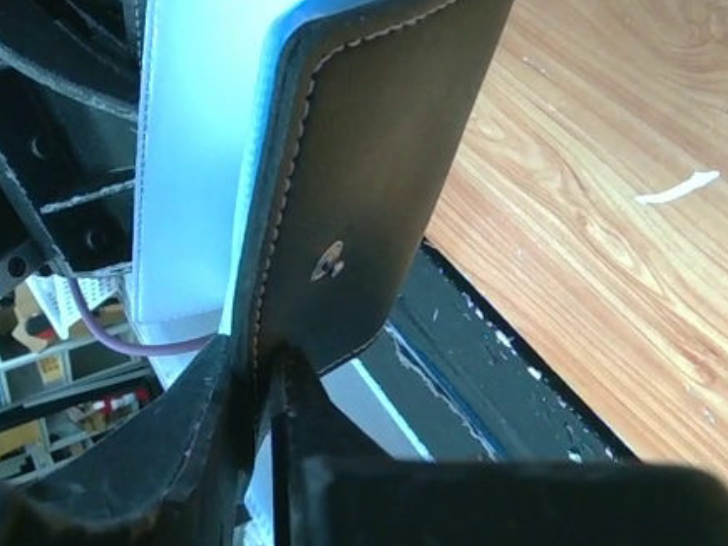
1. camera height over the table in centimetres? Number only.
23.5
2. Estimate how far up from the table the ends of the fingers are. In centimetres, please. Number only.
18.2
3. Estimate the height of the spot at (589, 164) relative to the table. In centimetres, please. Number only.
0.0
